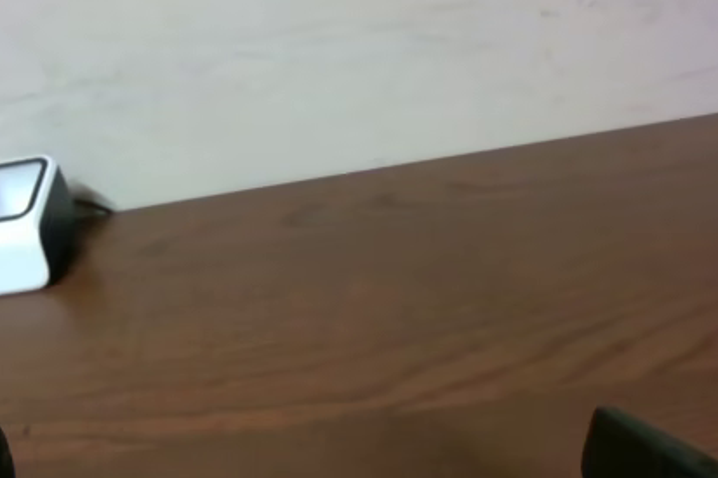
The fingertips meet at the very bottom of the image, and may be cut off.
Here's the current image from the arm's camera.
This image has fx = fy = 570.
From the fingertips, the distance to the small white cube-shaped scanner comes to 0.447 meters.
